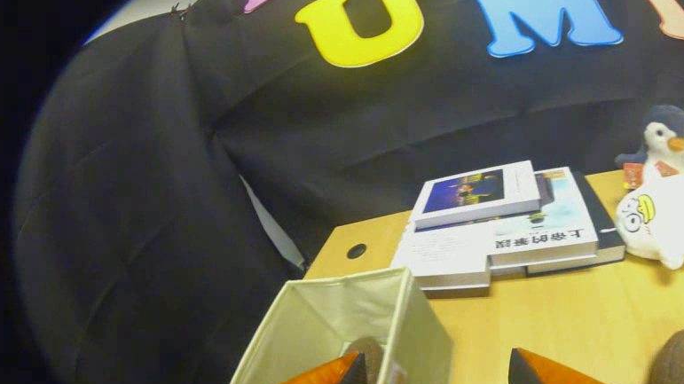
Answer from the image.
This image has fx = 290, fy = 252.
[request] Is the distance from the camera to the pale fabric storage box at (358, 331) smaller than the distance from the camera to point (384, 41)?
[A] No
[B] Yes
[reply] B
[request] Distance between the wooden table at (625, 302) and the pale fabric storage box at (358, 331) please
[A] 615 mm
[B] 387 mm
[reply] B
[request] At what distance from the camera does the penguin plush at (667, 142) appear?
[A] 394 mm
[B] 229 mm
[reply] B
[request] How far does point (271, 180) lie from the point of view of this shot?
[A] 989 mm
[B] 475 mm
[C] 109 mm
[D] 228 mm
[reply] A
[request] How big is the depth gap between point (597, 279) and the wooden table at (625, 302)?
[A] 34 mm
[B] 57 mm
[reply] B
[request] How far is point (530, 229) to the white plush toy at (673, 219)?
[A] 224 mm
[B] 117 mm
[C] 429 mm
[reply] A
